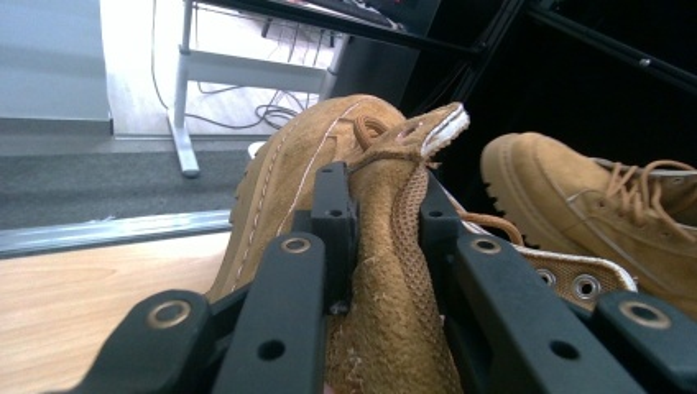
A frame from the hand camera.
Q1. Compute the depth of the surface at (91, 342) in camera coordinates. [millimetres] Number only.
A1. 348

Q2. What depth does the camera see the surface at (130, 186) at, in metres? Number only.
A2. 1.325

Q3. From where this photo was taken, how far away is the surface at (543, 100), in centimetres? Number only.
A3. 139.2

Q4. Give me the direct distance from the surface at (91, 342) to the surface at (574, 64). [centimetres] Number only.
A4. 155.4

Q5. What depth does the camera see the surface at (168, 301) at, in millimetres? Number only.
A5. 62

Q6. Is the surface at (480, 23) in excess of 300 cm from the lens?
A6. No

